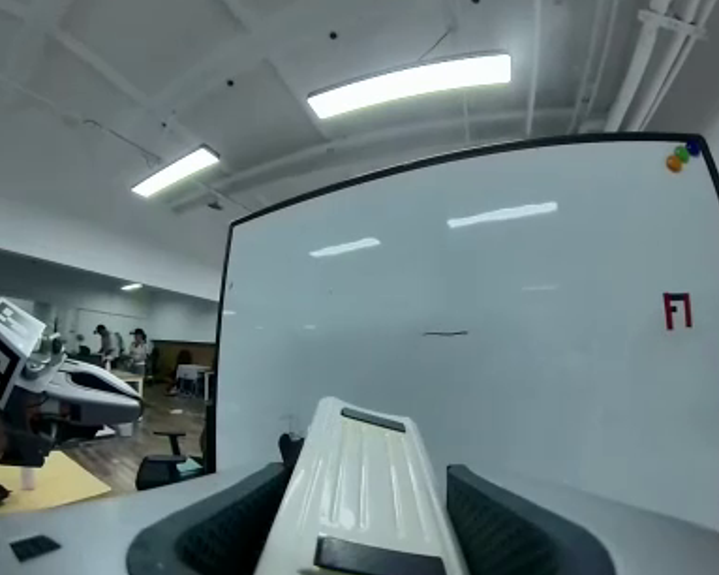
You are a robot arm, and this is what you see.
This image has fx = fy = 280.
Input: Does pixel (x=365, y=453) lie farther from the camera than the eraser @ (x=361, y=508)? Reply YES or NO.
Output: YES.
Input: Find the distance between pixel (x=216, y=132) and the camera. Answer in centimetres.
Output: 304.5
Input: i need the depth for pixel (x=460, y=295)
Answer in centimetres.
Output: 48.6
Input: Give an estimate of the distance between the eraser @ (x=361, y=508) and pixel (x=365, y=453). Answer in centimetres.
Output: 2.4
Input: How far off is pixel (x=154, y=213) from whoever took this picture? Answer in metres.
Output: 4.198
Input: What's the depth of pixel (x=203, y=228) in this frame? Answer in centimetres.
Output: 501.2
